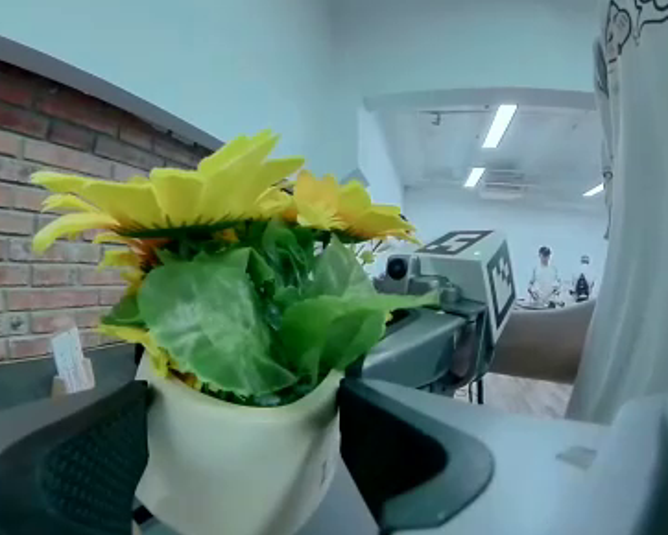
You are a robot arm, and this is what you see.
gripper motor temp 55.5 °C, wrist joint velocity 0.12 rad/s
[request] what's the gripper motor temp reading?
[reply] The gripper motor temp is 55.5 °C.
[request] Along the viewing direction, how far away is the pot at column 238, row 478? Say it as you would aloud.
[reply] Seven centimetres
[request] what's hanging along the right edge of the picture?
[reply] It's a pale curtain with a dark pattern near the top.
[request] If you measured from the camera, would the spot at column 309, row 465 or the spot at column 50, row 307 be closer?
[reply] The spot at column 309, row 465
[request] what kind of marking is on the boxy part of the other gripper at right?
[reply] black and white square marker patterns
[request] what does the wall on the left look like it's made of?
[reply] It looks like it's made of reddish brick.
